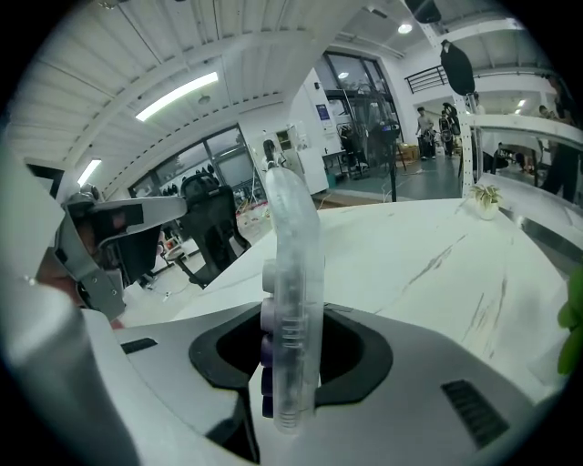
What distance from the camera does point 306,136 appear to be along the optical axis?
2.883 meters

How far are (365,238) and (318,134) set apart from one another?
3754 millimetres

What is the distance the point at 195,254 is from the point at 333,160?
4298mm

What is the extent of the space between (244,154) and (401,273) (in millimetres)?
3720

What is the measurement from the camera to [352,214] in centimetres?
37.1

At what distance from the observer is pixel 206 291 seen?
0.279m

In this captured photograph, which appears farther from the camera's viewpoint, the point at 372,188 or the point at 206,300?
the point at 372,188

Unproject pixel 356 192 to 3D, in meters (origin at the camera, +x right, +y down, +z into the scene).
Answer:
(1.093, -0.717, 2.195)

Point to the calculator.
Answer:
(293, 272)

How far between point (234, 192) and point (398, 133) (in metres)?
3.385

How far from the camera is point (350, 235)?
0.289 m

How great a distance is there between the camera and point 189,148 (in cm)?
254.0

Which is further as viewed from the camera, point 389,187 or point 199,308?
point 389,187

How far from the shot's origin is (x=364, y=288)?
6.60 inches

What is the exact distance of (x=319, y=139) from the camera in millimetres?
3036

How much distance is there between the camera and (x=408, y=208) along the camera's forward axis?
290 millimetres

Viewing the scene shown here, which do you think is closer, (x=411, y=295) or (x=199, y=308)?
(x=411, y=295)

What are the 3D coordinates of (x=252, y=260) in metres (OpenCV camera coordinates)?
(-0.103, 0.069, 0.339)
